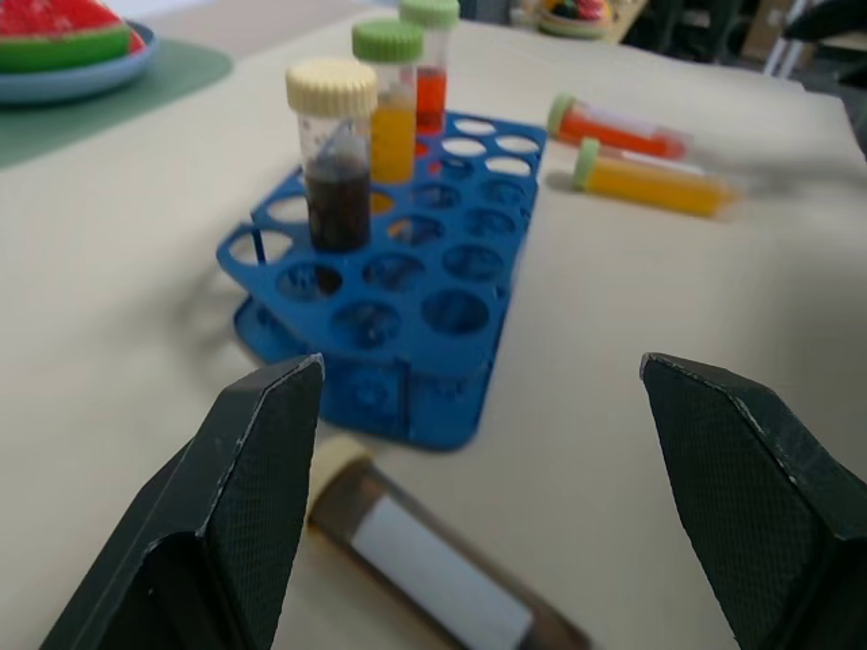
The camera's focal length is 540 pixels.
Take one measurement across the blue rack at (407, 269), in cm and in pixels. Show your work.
Physical size: about 12.8 cm
Edges: (238, 226), (509, 295)
Apparent size = sqrt((509 - 238)^2 + (295 - 226)^2) = 280 px
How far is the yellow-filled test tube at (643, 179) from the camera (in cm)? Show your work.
Physical size: about 11.0 cm
Edges: (576, 162), (729, 202)
Apparent size = sqrt((729 - 576)^2 + (202 - 162)^2) = 158 px
Depth = focal length * physical size / apparent size = 540 * 11.0 / 158 = 37.6 cm
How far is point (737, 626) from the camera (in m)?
0.071
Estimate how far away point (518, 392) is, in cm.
25.2
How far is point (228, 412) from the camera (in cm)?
7.2
